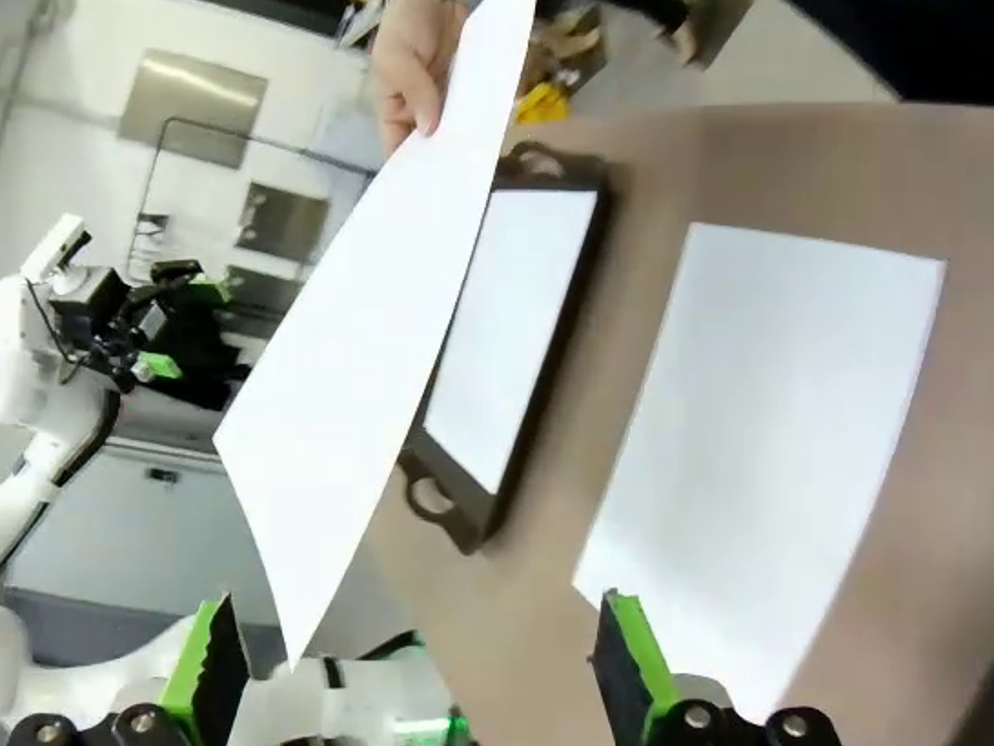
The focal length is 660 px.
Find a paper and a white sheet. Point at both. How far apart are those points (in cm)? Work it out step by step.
Paper: pixel (781, 377), depth ≈ 35.1 cm
White sheet: pixel (530, 242), depth ≈ 64.2 cm
Difference in the image plane ≈ 18.2 cm
Depth difference = 64.2 - 35.1 = 29.1 cm
Straight-line distance = √(difference in the image plane² + depth difference²) = √(18.2² + 29.1²) = 34.3 cm
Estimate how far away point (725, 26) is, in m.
1.52
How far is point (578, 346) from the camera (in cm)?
55.0
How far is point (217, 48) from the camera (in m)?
3.44
